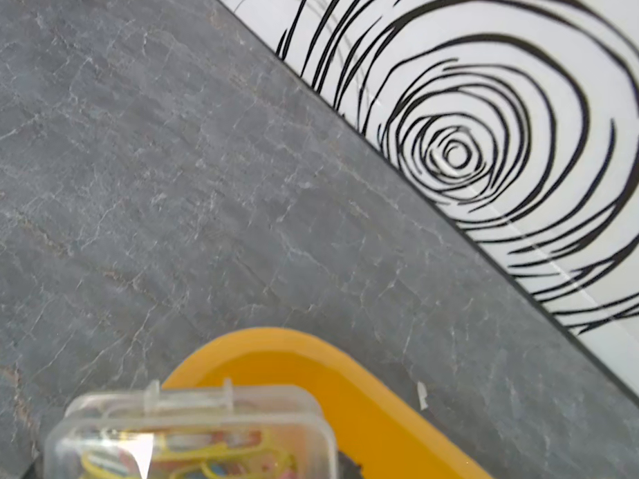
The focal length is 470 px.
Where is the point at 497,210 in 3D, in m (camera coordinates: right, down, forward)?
(0.123, -0.021, 0.390)

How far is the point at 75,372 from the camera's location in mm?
191

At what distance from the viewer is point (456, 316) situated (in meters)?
0.324

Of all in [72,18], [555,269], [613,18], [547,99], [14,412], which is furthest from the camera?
[555,269]

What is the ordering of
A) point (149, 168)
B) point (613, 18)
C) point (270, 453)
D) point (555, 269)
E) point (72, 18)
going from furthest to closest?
point (555, 269), point (613, 18), point (72, 18), point (149, 168), point (270, 453)

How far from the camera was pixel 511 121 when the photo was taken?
35.9cm

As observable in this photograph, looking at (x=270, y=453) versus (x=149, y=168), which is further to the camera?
(x=149, y=168)

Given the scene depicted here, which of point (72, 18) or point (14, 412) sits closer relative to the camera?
point (14, 412)

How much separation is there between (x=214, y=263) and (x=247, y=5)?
254mm

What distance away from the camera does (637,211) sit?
0.352 meters

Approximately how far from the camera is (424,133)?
38.7cm

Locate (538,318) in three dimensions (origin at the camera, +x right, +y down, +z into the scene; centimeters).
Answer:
(13.5, 4.7, 35.9)

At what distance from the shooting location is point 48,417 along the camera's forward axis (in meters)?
0.177

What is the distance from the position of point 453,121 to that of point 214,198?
19.5 cm

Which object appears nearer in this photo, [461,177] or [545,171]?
[545,171]

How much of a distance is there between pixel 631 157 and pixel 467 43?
0.114 meters

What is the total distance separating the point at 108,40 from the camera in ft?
0.960

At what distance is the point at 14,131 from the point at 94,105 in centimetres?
5.3

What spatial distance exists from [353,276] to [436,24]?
179 mm

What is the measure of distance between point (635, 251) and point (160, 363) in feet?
1.018

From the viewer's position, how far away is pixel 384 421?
178 mm

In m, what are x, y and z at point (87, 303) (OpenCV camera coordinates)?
(-0.112, 0.029, 0.206)

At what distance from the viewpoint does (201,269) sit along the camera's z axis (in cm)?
24.7
